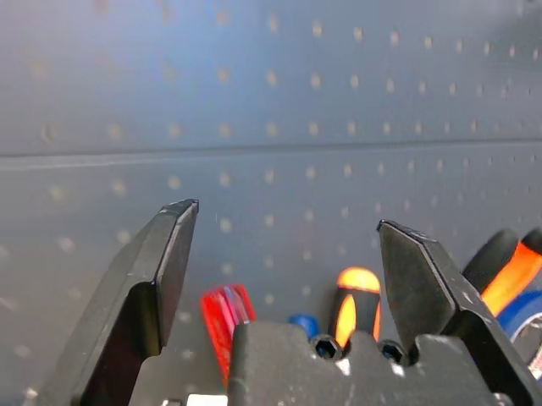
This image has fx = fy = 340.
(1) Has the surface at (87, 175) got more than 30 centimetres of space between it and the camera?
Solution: nope
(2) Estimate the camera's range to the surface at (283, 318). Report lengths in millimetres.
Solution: That's 204 millimetres.
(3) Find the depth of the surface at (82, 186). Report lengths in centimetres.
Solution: Somewhere near 15.5 centimetres.
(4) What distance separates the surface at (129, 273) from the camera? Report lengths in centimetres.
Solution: The depth is 8.0 centimetres.
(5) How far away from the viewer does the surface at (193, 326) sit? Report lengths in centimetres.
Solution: It's 18.7 centimetres away.
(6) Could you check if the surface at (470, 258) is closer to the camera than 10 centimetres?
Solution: nope
